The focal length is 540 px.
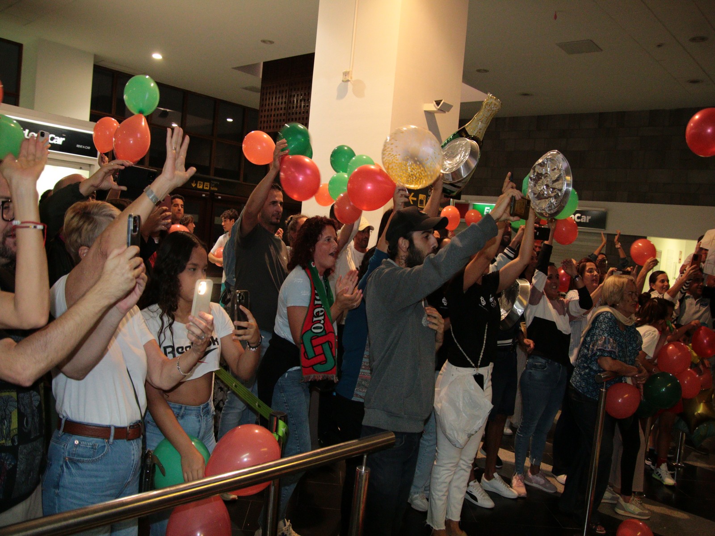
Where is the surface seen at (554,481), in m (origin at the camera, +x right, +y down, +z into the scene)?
(1.48, 1.60, 4.02)

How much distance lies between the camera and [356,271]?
2461 millimetres

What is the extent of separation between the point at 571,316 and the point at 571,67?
5.17m

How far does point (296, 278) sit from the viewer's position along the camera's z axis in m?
2.75

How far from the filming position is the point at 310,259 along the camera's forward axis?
2.82 metres

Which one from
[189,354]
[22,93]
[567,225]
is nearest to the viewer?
[189,354]

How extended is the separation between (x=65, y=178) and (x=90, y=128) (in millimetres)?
6503

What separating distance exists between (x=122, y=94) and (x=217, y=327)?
1016 centimetres

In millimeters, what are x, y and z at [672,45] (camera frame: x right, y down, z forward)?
(3913, -2763, 6660)

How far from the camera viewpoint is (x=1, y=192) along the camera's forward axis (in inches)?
60.6

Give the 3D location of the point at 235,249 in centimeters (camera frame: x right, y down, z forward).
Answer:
(-73, -11, 323)

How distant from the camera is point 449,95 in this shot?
5.08m

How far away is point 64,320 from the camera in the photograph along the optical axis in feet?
4.21

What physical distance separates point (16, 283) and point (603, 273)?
5769mm

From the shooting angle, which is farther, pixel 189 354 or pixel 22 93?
pixel 22 93

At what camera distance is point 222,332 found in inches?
86.1

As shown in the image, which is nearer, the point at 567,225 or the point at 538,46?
the point at 567,225

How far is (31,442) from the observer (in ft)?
5.00

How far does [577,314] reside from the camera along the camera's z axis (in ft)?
13.3

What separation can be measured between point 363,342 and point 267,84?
678 centimetres

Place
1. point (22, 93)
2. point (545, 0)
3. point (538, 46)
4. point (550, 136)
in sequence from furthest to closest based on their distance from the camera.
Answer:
point (550, 136) > point (22, 93) > point (538, 46) > point (545, 0)

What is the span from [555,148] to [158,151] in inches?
328

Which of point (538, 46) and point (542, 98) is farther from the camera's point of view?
point (542, 98)
